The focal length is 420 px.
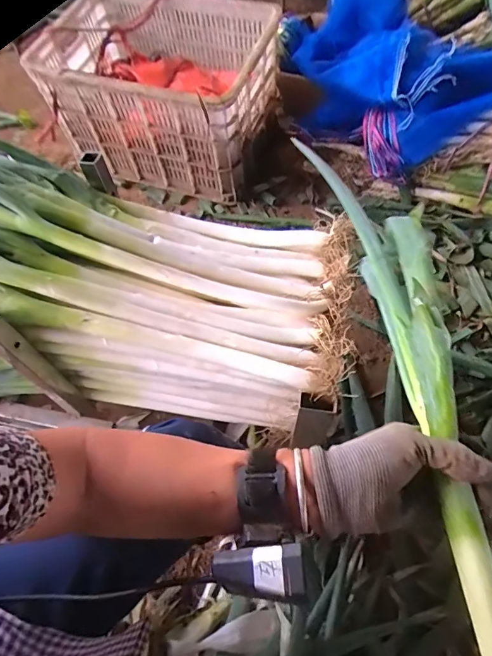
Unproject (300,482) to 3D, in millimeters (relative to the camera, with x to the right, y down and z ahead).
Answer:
(38, 108, 294)

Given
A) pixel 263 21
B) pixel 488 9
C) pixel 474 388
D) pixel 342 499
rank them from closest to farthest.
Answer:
pixel 342 499 < pixel 474 388 < pixel 263 21 < pixel 488 9

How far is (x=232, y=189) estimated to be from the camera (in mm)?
1042

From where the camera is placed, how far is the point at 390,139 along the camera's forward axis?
0.941m

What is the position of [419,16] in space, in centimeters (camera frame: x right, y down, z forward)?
(49.2, -88.4, 120.5)

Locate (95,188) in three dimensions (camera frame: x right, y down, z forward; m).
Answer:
(-0.215, -0.200, 0.600)

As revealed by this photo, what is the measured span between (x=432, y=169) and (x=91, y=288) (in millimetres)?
801

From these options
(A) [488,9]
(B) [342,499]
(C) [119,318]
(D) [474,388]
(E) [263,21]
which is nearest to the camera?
(B) [342,499]

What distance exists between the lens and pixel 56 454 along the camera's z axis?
0.977 ft

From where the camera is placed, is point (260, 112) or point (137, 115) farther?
point (260, 112)

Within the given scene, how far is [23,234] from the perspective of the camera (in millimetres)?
501

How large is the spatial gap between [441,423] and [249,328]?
0.243 meters

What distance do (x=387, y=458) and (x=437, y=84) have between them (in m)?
0.925

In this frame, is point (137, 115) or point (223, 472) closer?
point (223, 472)

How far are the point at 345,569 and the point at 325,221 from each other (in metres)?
0.527

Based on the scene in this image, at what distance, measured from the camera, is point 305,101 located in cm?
115.1

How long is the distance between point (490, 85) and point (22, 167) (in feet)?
3.369

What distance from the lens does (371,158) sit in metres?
0.970

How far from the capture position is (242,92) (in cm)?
84.5

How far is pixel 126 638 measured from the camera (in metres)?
0.427

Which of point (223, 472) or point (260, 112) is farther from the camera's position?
point (260, 112)

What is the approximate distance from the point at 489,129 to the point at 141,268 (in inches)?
32.14

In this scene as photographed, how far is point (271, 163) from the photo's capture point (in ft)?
4.217
